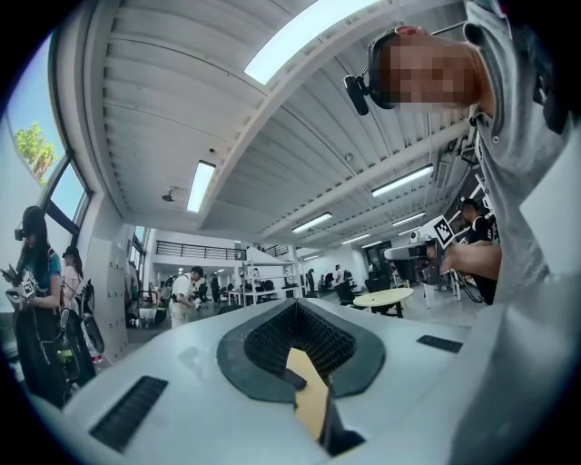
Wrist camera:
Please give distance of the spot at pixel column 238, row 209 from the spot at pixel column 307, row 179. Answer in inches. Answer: 63.5 inches
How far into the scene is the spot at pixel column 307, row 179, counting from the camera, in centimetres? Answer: 228.9 centimetres
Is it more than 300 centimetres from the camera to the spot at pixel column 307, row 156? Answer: No
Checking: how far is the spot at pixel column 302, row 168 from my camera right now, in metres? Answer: 2.036 metres
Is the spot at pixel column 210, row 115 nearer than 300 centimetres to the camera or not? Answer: Yes
